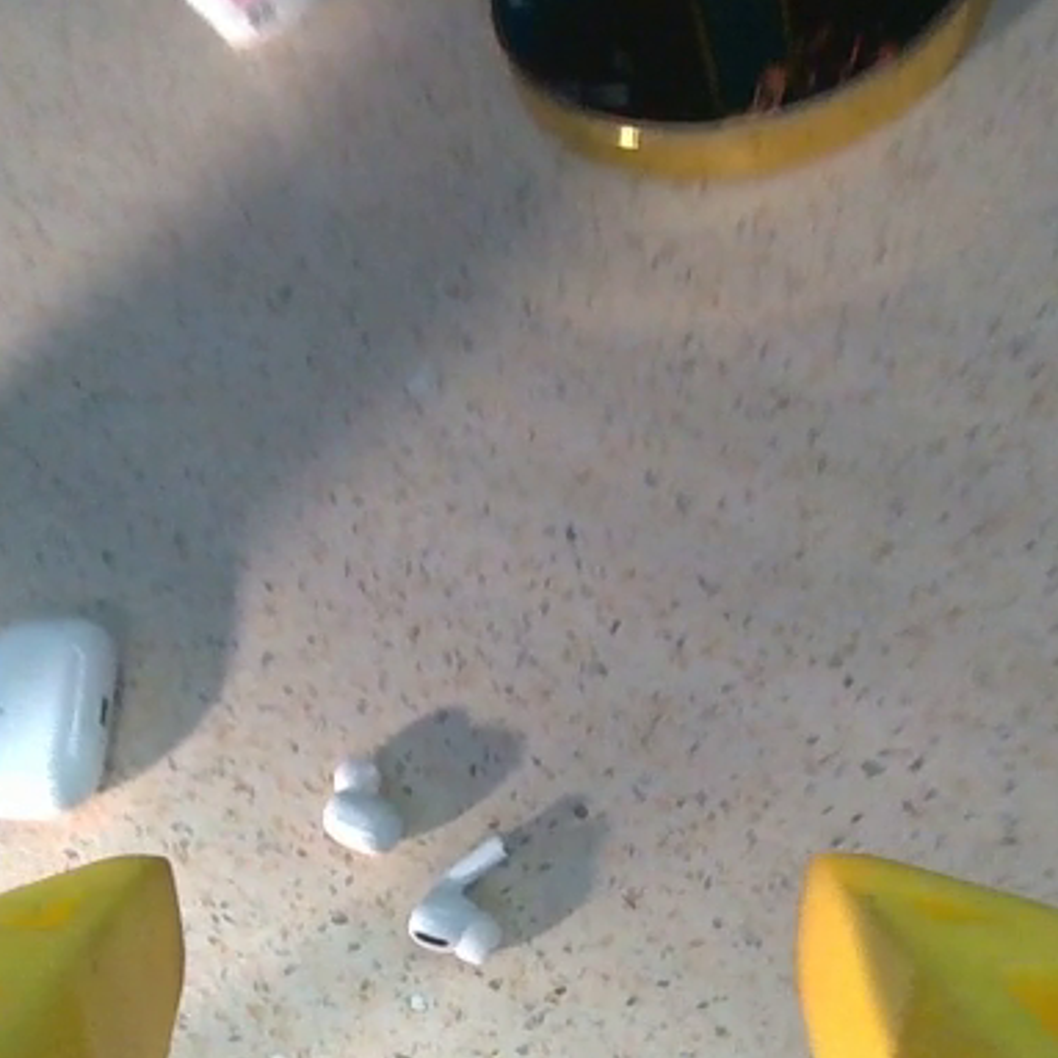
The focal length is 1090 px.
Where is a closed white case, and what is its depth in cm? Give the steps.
Location: (40, 716)
Endpoints: (23, 820), (61, 616)
Size in the image = √((61 − 23)² + (820 − 616)²) = 208 px
True size ≈ 6.0 cm
Distance = focal length × true size ÷ size in the image = 1090 × 6.0 ÷ 208 = 31.4 cm
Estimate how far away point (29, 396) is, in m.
0.390
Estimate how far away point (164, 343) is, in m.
0.376
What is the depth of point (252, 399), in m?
0.354
